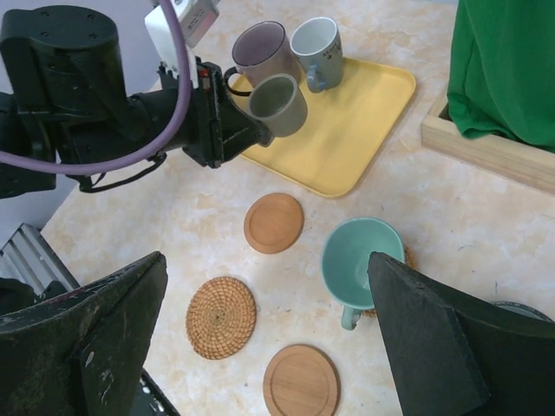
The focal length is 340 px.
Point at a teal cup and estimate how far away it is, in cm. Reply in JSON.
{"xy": [359, 237], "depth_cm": 38.1}
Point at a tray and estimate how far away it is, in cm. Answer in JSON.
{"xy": [326, 156], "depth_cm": 49.1}
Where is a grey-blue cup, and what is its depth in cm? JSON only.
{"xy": [315, 42], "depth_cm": 49.3}
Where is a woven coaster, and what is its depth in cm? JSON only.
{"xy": [220, 320], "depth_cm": 45.2}
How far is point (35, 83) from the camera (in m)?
0.229
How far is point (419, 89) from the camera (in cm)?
47.5
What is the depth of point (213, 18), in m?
0.285
